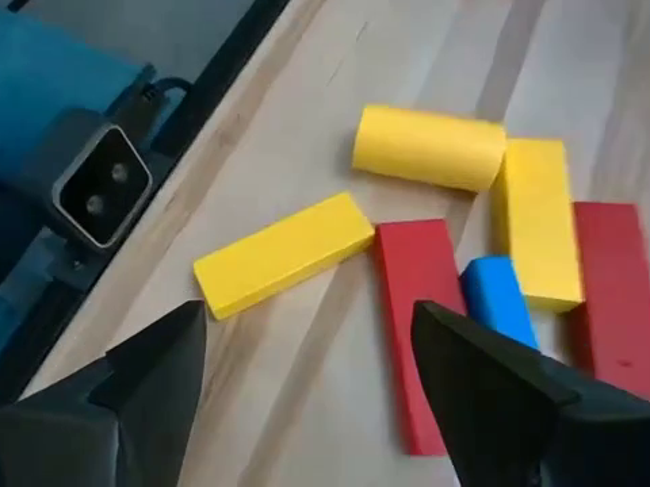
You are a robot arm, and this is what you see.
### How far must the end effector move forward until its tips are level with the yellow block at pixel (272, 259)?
0.073 m

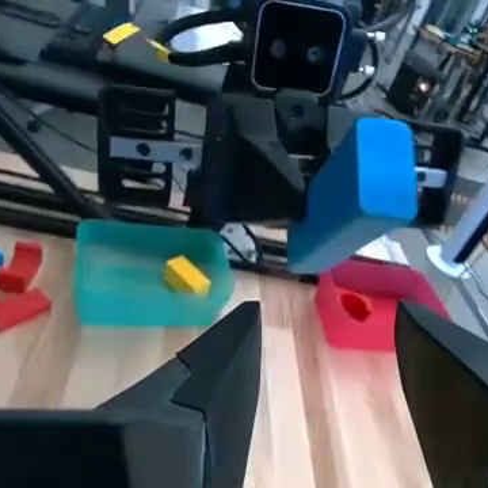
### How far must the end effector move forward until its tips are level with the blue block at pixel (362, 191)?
0.023 m

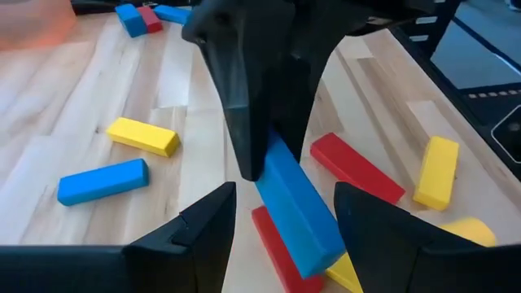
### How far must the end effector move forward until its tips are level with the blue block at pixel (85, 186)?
0.113 m

